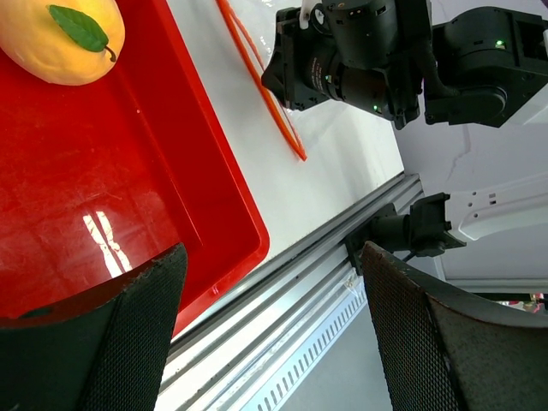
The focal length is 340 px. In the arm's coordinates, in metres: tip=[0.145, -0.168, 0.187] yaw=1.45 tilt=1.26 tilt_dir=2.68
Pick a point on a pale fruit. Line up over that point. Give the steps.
Pale fruit: pixel (32, 40)
Where the gripper would land: (115, 266)
Error right in the picture ≈ -0.084 m
Error up in the picture ≈ 0.130 m
Picture right, in the arm's axes = (cos(yaw), sin(yaw)) = (cos(1.45), sin(1.45)) = (0.121, 0.993)
Picture up, in the arm's axes = (-sin(yaw), cos(yaw)) = (-0.993, 0.121)
Move = error right × picture right + error up × picture up = -0.084 × (0.121, 0.993) + 0.130 × (-0.993, 0.121) = (-0.139, -0.068) m
Target = tip + move = (0.145, -0.168) + (-0.139, -0.068) = (0.006, -0.236) m
Length of the move = √((-0.139)² + (-0.068)²) = 0.155 m
Already lined up (within 0.02 m)? 0.155 ≥ 0.02, so no
